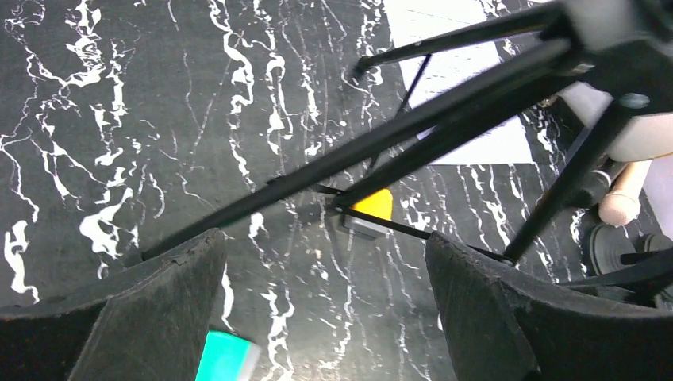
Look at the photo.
On a centred gripper, which side is a bumper pad against the teal block near (x=227, y=357) least needed, right or left?
1. right 2. left
Answer: 1. right
A cursor meant for the teal block near (x=227, y=357) was placed on the yellow block near (x=371, y=208) by mistake. Which direction, as seen in this photo, corrects it: left or right?
1. right 2. left
Answer: 2. left
If you read the image row by row starting at the top edge, which of the yellow block near (x=371, y=208) or the teal block near (x=227, y=357) comes up first?
1. the yellow block 2. the teal block
Answer: 1. the yellow block
